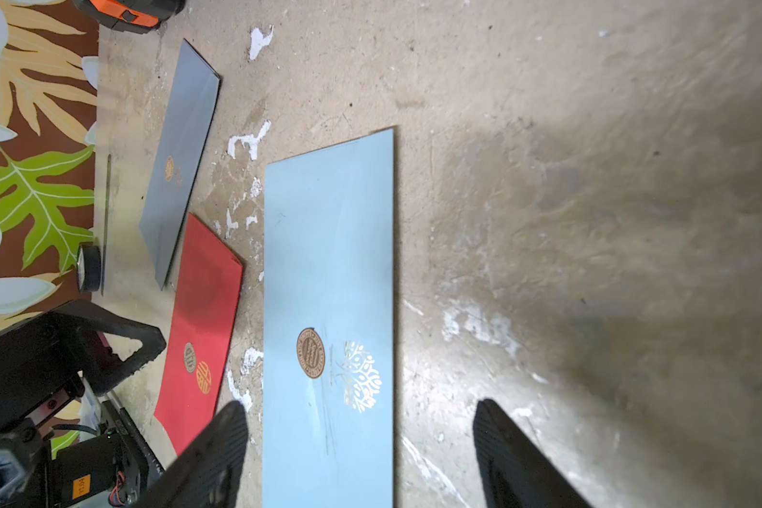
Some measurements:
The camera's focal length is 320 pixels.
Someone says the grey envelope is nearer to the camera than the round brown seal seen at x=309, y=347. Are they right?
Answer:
No.
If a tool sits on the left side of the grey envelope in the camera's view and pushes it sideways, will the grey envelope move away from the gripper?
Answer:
No.
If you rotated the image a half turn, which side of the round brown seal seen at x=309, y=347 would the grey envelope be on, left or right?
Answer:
Right.
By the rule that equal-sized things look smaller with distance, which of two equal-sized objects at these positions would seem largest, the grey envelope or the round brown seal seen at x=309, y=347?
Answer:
The round brown seal.
